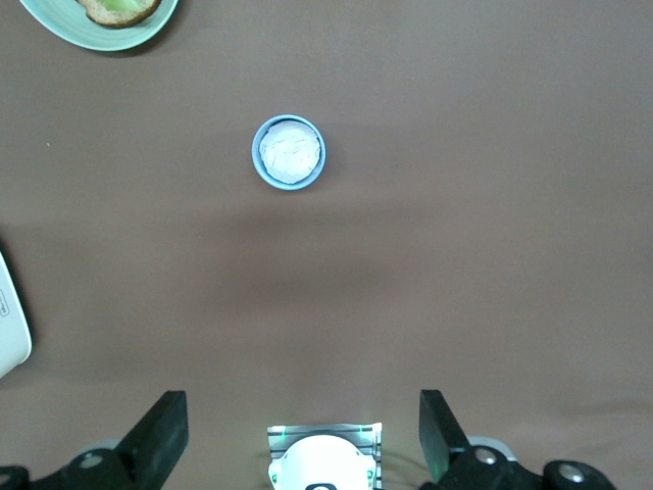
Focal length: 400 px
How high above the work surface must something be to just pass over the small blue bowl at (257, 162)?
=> 9.5 centimeters
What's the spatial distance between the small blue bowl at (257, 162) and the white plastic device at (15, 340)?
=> 45.8 centimeters
